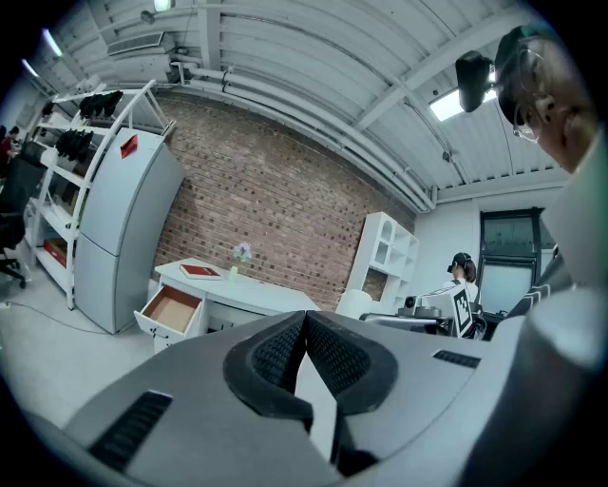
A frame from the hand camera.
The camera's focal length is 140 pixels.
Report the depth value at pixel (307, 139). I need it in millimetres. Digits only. 1683
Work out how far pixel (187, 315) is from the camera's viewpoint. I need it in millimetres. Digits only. 758
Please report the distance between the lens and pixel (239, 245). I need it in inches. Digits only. 43.4
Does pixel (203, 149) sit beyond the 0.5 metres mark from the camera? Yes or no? yes
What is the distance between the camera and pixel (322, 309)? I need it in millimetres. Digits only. 1777
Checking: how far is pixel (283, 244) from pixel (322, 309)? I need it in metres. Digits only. 0.997
